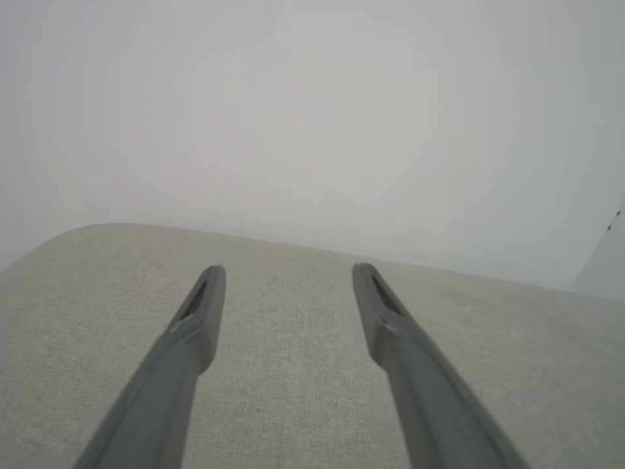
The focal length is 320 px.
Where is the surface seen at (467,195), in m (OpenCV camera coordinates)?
(0.310, -0.079, 0.657)

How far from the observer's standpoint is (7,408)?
0.193 meters

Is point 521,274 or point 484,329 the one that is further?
point 521,274

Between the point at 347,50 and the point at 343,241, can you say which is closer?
the point at 347,50

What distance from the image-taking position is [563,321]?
0.430 m

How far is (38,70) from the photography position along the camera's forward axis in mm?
489

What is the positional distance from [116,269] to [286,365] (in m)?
0.238

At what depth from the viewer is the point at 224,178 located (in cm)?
60.0

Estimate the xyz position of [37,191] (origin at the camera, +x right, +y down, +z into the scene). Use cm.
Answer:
(-52.9, -8.4, 56.9)

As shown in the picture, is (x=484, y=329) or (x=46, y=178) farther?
(x=46, y=178)

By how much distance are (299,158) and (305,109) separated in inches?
3.35

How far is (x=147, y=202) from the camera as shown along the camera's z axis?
1.977 ft

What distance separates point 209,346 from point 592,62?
0.781m

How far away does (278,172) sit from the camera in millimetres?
605

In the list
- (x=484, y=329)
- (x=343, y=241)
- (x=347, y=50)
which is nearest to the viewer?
(x=484, y=329)

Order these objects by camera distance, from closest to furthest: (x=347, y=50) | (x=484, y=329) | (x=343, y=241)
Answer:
1. (x=484, y=329)
2. (x=347, y=50)
3. (x=343, y=241)

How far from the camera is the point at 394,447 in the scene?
0.225 m

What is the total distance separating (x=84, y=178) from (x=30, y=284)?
0.326m

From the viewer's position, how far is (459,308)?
1.327 ft

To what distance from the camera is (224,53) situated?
0.514 metres

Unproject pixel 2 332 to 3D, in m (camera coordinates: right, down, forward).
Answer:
(-0.273, 0.086, 0.250)

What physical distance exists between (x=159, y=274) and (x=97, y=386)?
0.510ft

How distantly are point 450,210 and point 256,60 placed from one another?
466 mm
